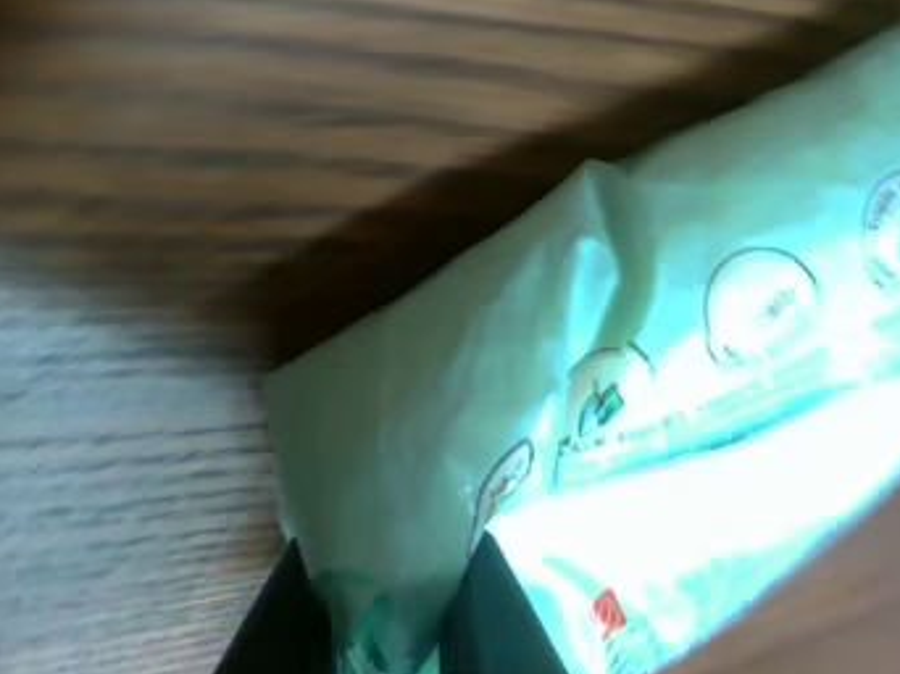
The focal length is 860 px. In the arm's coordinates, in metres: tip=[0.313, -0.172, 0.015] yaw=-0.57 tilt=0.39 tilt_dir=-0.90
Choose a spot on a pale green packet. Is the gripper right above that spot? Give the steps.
Pale green packet: pixel (669, 377)
Spot straight below the gripper: (300, 430)
Offset right in the picture ≈ 0.033 m
Offset up in the picture ≈ 0.023 m
Picture right, in the arm's axes = (cos(yaw), sin(yaw)) = (cos(-0.57), sin(-0.57)) = (0.842, -0.540)
Picture up, in the arm's axes = (-sin(yaw), cos(yaw)) = (0.540, 0.842)
Move = offset right × picture right + offset up × picture up = 0.033 × (0.842, -0.540) + 0.023 × (0.540, 0.842) = (0.040, 0.002) m
Target = tip + move = (0.313, -0.172) + (0.040, 0.002) = (0.353, -0.170) m
Distance to move = √(0.040² + 0.002²) = 0.040 m
Lined up (within 0.02 m)? 0.040 ≥ 0.02, so no
